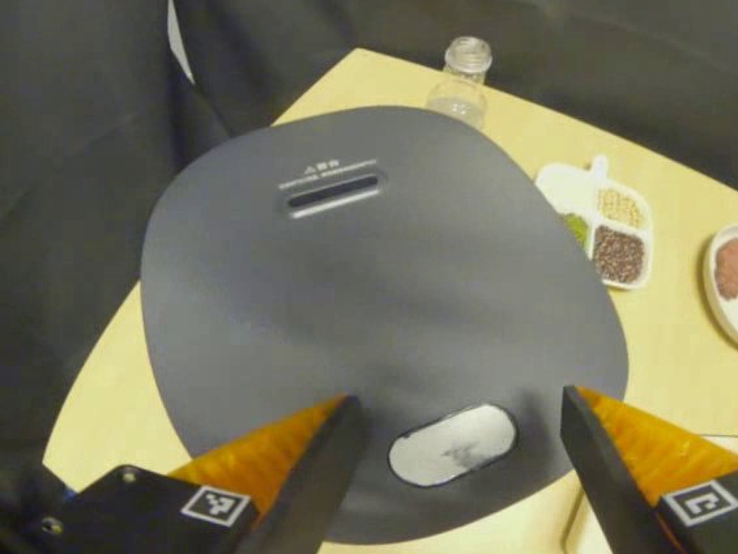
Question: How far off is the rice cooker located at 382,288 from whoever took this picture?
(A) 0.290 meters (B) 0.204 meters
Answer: (B)

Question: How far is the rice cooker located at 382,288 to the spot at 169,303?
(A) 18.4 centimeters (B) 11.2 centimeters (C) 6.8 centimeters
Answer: (B)

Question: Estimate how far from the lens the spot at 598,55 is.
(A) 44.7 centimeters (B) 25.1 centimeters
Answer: (A)

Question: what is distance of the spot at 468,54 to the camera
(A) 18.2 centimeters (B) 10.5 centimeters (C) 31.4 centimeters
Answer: (C)

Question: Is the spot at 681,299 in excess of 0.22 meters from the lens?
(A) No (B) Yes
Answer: (B)

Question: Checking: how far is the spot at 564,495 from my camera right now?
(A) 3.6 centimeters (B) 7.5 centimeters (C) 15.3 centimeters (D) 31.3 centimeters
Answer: (D)

